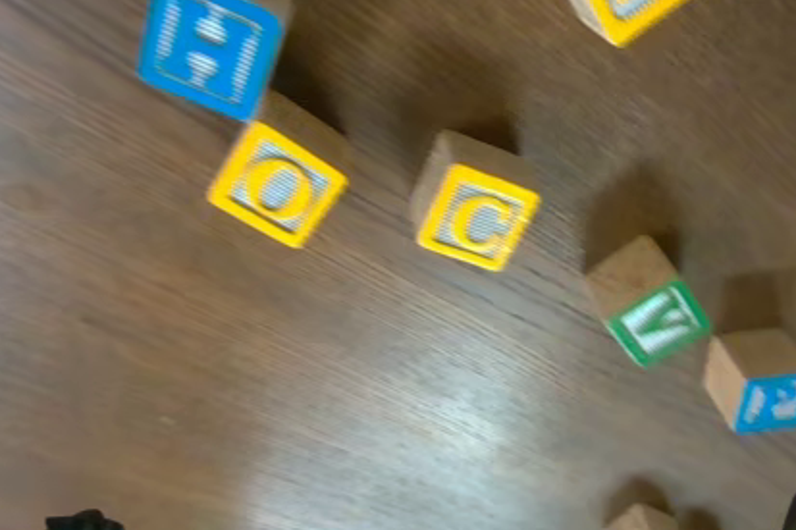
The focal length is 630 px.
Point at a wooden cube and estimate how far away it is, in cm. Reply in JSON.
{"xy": [656, 320], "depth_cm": 22.5}
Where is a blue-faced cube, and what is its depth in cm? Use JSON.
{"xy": [220, 14], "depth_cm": 15.5}
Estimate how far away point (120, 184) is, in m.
0.21
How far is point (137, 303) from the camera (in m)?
0.24
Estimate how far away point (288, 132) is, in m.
0.18
